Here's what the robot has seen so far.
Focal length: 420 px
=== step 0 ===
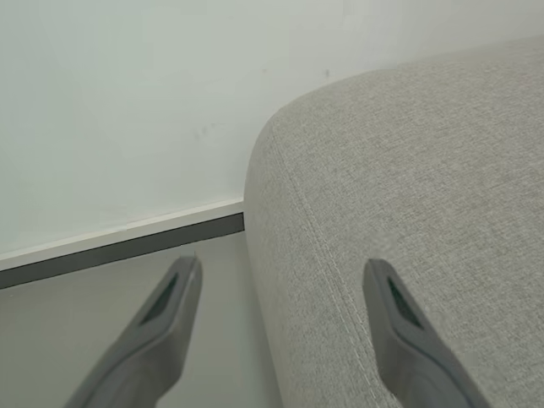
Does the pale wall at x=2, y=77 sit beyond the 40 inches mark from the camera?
No.

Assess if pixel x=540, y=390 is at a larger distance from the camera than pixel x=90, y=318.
No.

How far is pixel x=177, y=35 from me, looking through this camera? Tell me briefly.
About 21.8 inches.

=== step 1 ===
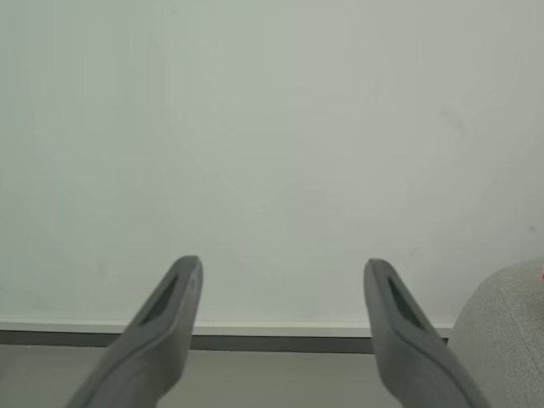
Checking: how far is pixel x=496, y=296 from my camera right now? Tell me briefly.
About 15.1 inches from the camera.

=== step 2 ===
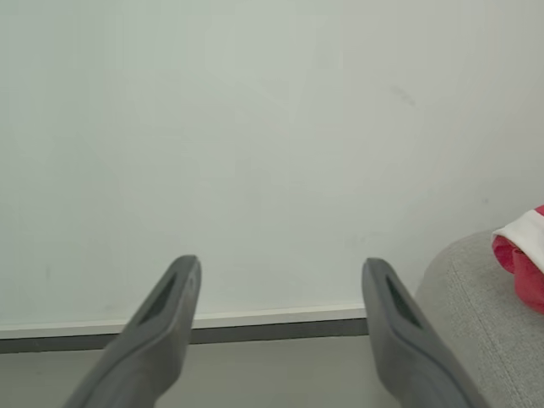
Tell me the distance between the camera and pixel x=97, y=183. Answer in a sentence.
I'd say 26.6 inches.

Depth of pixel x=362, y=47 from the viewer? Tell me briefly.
Roughly 21.8 inches.

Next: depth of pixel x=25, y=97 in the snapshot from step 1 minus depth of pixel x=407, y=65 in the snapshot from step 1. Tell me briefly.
Roughly 5.1 inches.

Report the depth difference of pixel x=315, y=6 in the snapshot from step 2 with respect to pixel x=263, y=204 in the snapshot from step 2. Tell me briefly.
-4.8 inches, approximately.

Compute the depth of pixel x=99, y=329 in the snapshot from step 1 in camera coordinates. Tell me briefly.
Approximately 33.7 inches.

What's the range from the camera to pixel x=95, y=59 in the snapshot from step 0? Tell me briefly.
Approximately 21.7 inches.

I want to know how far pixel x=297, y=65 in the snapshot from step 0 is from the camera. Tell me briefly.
Roughly 23.9 inches from the viewpoint.

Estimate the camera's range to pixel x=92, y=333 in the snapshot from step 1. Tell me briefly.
About 34.0 inches.

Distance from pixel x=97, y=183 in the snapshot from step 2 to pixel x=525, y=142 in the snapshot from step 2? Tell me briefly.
Close to 25.5 inches.

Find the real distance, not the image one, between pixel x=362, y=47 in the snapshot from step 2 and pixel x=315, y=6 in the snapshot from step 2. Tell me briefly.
Roughly 3.1 inches in a straight line.

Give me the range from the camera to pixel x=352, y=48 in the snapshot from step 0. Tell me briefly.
About 23.9 inches from the camera.

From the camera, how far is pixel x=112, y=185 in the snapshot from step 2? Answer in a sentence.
It's roughly 26.6 inches from the lens.

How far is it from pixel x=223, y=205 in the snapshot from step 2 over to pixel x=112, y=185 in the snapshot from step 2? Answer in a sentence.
My estimate is 7.1 inches.

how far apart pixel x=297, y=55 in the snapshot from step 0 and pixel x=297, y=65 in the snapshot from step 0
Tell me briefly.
Best guess: 0.5 inches.

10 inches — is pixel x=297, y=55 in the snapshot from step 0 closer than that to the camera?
No.

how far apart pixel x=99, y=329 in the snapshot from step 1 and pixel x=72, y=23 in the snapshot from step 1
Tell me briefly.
About 22.6 inches, straight-line.

